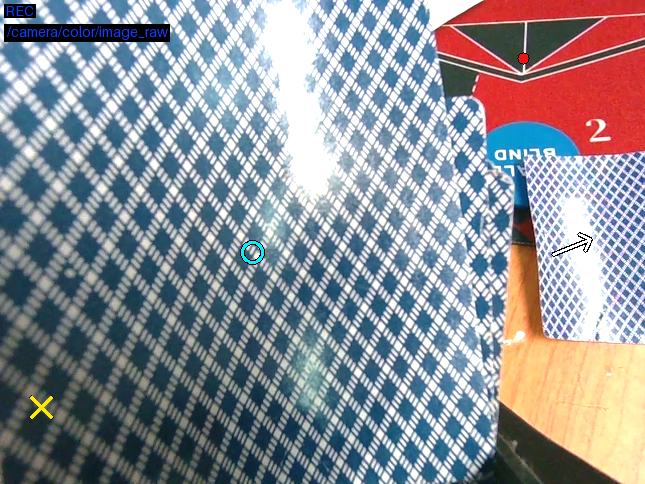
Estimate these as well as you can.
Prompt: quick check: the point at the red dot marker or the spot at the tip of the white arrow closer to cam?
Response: the spot at the tip of the white arrow

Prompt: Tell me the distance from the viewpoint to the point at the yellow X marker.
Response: approx. 45 millimetres

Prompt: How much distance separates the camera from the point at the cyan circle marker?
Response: approx. 55 millimetres

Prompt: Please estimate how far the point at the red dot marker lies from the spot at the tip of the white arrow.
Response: approx. 115 millimetres

